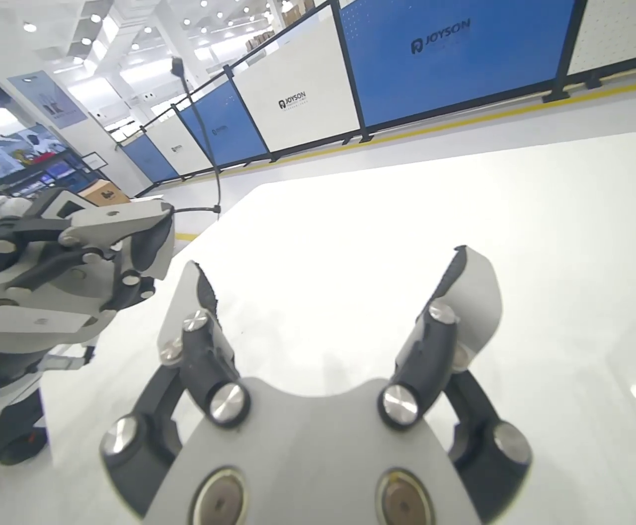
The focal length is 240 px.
Taking depth into account, point (210, 26) and point (219, 171) are 11 ft apart.
Seen from the camera, point (219, 171) lies at a depth of 11 ft.
The z-distance from the camera to point (295, 107) is 8 ft.
Looking through the camera, point (442, 149) is about 5 ft away.
